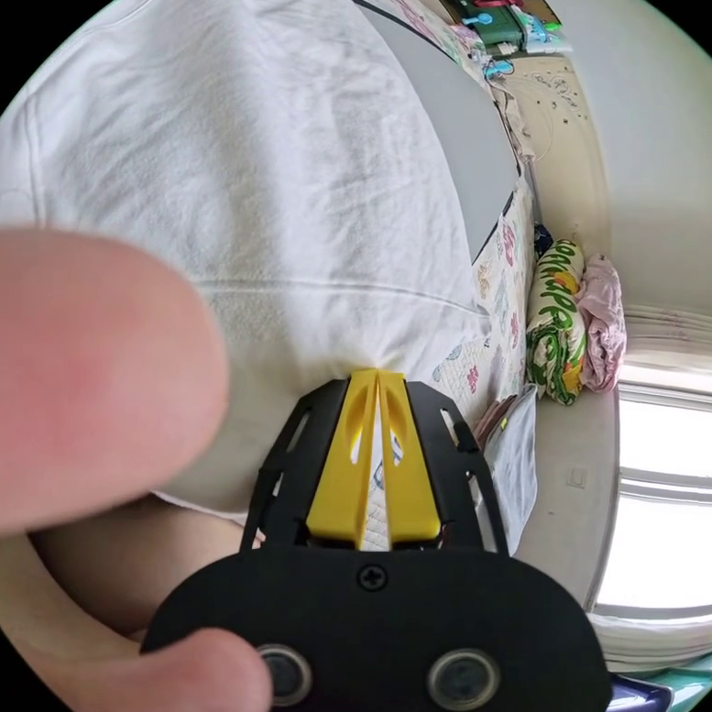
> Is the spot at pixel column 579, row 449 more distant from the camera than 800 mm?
yes
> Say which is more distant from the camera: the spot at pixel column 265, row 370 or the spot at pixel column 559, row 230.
spot at pixel column 559, row 230
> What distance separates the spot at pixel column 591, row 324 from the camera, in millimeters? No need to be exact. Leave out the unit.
1119
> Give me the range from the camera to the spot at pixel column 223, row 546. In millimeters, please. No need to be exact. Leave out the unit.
151
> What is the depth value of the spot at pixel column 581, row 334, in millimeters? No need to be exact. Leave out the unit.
1157
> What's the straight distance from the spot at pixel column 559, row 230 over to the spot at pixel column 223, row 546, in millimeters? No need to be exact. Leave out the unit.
2905
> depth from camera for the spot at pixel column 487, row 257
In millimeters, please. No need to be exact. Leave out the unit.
580
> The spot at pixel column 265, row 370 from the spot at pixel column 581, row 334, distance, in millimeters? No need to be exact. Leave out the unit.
1703
